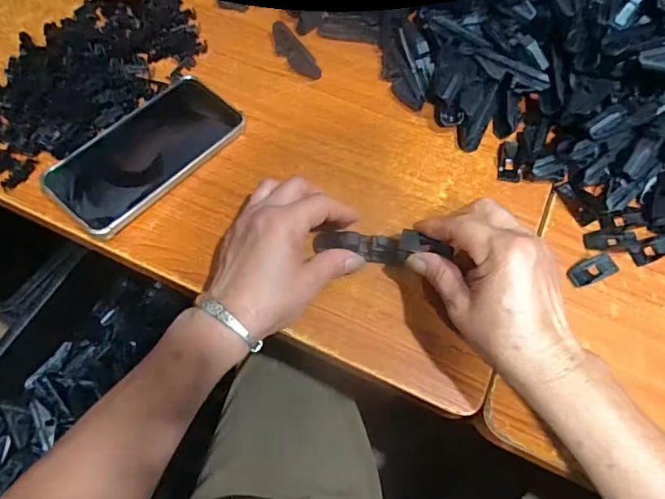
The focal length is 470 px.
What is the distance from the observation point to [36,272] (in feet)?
2.173

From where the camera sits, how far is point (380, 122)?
1.489ft

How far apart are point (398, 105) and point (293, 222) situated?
7.98 inches

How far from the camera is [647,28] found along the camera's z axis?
0.421 metres

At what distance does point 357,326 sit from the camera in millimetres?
367

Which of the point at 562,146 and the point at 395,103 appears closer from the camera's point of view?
the point at 562,146

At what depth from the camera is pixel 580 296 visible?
38.1cm

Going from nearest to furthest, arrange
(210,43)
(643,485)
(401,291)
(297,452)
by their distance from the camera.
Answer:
(643,485)
(401,291)
(297,452)
(210,43)

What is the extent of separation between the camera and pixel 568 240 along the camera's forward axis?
1.313 ft

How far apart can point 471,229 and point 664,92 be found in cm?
27.5

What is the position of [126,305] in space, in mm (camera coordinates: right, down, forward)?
(-336, 91, 771)

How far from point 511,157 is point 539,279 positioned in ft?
0.592

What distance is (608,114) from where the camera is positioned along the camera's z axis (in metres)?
0.388

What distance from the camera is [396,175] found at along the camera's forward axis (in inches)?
16.90

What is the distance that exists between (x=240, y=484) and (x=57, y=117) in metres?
0.375

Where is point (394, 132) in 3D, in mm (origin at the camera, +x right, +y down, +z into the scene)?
(59, -111, 448)

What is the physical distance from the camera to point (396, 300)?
1.235 feet

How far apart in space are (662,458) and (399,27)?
0.403 meters

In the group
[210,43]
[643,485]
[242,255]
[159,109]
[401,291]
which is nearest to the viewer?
[643,485]

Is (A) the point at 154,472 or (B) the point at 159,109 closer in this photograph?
(A) the point at 154,472

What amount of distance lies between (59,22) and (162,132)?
0.882ft

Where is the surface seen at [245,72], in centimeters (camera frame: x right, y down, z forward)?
(-8.8, -18.0, 48.0)

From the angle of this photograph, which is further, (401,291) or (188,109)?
(188,109)
